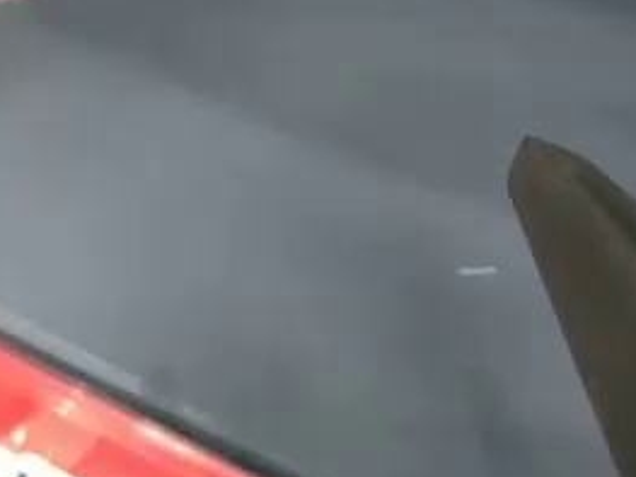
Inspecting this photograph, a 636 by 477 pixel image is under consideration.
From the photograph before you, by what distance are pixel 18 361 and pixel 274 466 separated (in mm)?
87

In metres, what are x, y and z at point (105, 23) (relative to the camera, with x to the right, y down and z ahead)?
(-0.096, -0.097, 0.346)

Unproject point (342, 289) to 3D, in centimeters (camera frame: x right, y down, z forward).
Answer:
(0.7, 1.8, 29.4)

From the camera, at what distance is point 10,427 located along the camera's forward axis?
25.6 centimetres

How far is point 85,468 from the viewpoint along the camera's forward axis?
0.257 meters

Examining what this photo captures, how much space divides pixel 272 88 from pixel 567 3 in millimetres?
170

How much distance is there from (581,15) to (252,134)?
19.0 cm

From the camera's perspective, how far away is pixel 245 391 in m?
0.262

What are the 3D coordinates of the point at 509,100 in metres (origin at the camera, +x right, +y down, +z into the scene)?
(0.081, -0.061, 0.373)

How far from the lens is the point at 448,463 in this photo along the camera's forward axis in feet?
0.872

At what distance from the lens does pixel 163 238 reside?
288mm

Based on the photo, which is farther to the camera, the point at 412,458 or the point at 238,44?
the point at 238,44

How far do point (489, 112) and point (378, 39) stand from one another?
0.196 ft

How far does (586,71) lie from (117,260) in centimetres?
24.0

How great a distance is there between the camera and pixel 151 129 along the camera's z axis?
0.317 metres

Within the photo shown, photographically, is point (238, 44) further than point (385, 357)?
Yes

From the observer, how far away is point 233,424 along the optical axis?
10.01 inches

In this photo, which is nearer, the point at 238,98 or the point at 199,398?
the point at 199,398

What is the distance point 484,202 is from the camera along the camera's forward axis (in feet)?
1.096

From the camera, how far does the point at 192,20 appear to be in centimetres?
36.0

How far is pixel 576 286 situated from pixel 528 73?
287mm
